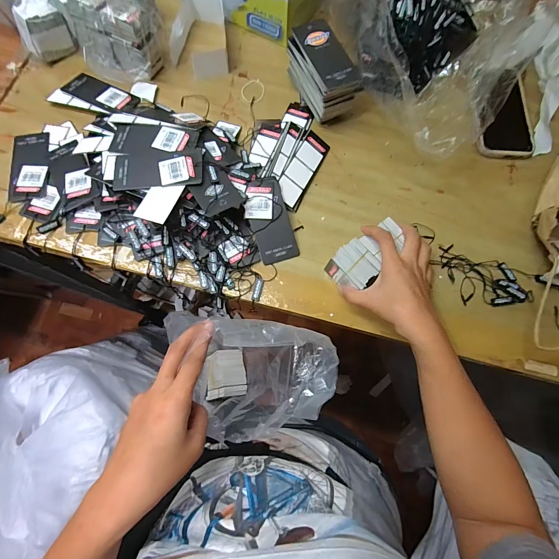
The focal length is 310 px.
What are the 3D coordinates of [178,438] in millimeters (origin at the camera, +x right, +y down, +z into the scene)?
(-74, 117, 228)

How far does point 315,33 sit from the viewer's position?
0.412 m

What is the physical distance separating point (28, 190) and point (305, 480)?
0.488m

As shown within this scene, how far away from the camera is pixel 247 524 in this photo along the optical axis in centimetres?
23.4

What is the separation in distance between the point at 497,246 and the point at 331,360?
28.7 cm

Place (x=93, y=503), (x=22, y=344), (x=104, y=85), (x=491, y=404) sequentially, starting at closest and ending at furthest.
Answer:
1. (x=93, y=503)
2. (x=104, y=85)
3. (x=491, y=404)
4. (x=22, y=344)

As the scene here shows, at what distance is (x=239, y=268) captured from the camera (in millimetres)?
394

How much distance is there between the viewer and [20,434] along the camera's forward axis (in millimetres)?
723

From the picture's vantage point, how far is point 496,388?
825mm

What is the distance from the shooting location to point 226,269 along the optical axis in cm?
39.0

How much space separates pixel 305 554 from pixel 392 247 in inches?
10.83

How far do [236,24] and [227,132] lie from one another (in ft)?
0.719

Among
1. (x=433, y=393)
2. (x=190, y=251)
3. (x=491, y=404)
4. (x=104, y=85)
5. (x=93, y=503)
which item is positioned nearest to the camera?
(x=93, y=503)

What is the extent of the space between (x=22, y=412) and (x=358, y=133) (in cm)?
95.1

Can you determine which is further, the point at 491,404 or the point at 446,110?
the point at 491,404

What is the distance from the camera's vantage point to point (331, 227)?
420mm

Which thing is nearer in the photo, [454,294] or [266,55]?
[454,294]

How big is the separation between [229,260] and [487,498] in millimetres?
347

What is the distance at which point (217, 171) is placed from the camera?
389 millimetres

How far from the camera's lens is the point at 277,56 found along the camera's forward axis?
19.63 inches

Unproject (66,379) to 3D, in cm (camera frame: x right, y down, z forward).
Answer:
(-52.1, 24.4, 75.6)

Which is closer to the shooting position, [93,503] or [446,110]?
[93,503]

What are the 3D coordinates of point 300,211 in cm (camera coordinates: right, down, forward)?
(2.9, -9.3, 42.4)
